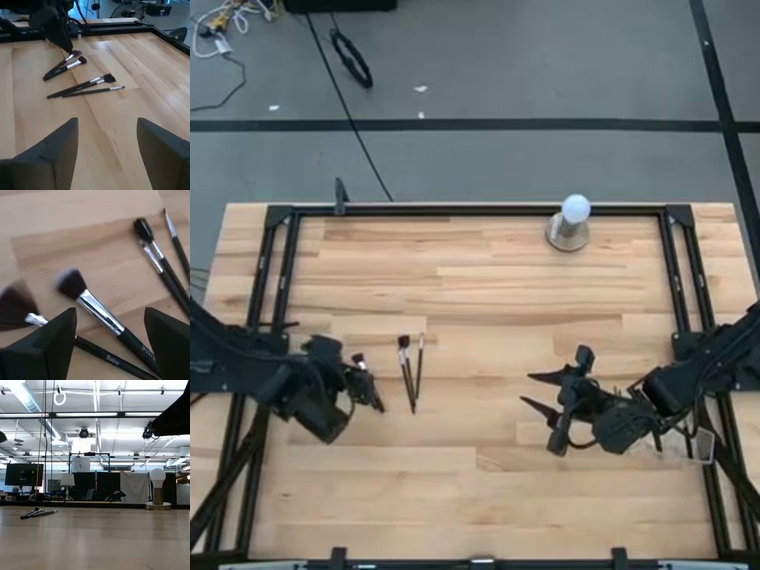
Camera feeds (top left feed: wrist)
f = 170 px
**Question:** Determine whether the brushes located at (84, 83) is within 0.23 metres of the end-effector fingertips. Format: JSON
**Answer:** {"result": false}

